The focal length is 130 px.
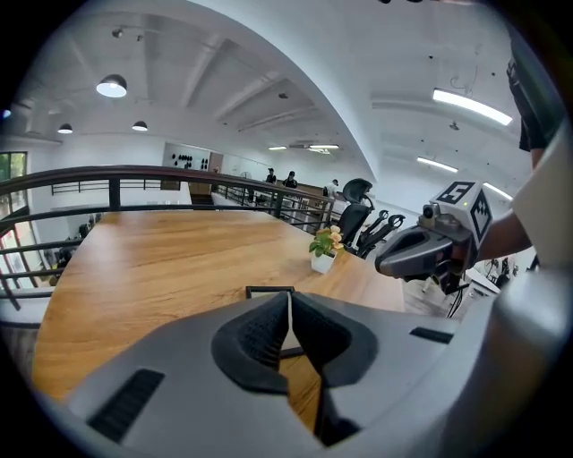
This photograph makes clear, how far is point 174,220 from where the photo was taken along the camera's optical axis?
1.610 ft

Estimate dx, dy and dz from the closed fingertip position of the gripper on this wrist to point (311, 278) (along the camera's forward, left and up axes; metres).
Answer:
(0.266, -0.063, -0.096)

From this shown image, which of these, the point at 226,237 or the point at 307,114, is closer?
the point at 226,237

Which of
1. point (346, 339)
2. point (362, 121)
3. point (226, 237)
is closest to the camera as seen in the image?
point (346, 339)

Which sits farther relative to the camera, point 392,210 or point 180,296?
point 392,210

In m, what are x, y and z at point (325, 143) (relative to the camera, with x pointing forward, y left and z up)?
(4.564, -1.477, 3.221)

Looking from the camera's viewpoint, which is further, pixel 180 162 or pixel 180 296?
pixel 180 162

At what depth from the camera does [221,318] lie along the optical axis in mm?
62

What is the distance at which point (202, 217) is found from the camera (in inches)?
24.12

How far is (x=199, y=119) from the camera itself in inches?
141.95

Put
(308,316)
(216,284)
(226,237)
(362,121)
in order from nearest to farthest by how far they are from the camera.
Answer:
(308,316) → (216,284) → (226,237) → (362,121)

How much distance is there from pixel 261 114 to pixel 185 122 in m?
2.846

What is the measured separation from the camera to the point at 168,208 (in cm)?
60.6

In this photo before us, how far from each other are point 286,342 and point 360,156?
11.565 ft

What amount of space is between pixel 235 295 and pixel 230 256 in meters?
0.154

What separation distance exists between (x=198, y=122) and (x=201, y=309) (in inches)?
244.42

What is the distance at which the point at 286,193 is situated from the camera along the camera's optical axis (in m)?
1.362

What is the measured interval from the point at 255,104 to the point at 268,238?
4.544 meters

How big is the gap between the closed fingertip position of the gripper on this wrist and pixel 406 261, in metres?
0.137

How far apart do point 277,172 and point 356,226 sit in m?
5.376

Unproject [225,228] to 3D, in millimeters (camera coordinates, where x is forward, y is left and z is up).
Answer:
(566, 273, -4)

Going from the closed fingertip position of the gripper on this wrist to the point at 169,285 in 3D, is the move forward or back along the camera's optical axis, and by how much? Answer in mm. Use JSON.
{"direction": "forward", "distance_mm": 101}

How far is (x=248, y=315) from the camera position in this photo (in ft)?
0.222

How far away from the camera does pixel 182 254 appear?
0.316 metres

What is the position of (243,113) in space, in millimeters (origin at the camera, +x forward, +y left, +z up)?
(3617, 1440, 3864)

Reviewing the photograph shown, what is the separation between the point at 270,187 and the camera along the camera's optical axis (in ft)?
3.828

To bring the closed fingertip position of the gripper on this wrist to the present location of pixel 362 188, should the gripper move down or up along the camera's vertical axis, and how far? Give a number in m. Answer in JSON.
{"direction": "up", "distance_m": 0.319}
